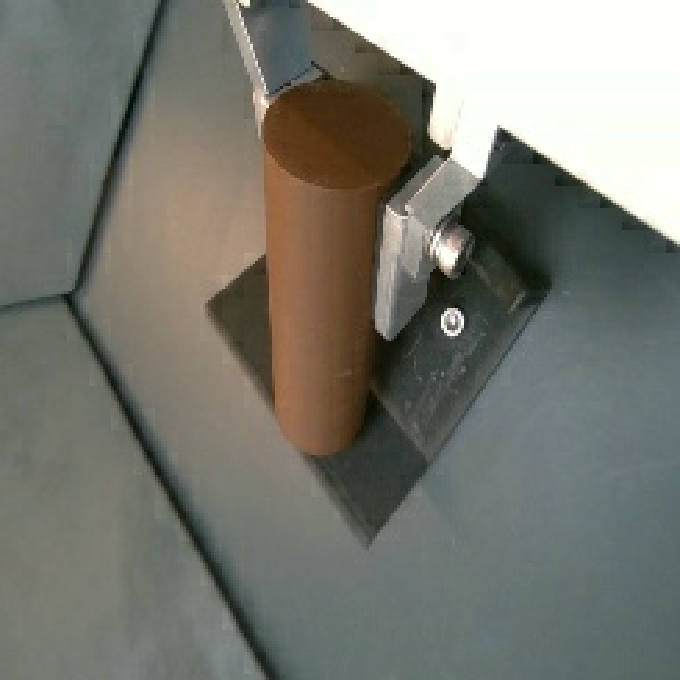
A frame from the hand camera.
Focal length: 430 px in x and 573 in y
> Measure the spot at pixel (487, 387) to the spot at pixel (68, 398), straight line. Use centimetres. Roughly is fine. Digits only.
29
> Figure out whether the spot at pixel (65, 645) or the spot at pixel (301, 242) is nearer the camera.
spot at pixel (301, 242)
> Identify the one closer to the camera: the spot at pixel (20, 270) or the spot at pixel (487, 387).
spot at pixel (487, 387)
